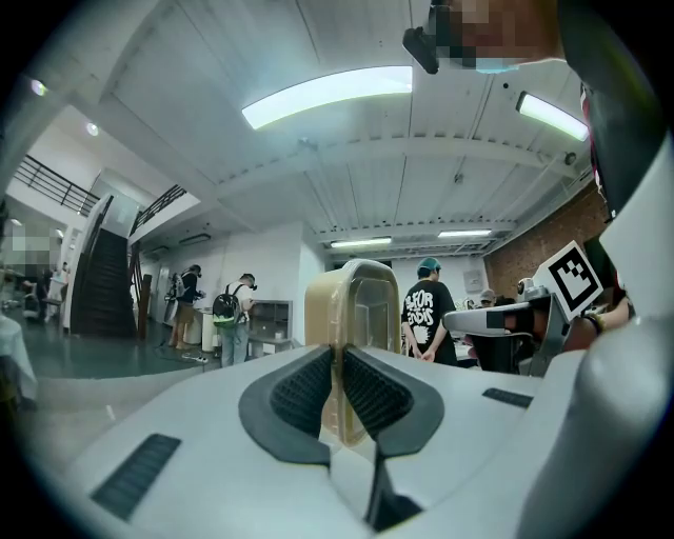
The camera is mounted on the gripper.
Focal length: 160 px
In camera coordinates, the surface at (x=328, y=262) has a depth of 490.3 centimeters.
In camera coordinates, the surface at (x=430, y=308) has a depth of 113.9 centimeters.
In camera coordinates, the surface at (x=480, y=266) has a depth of 451.6 centimeters.
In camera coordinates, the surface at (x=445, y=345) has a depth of 103.8 centimeters.
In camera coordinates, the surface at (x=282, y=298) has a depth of 278.9 centimeters.
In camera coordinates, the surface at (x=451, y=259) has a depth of 482.8 centimeters.
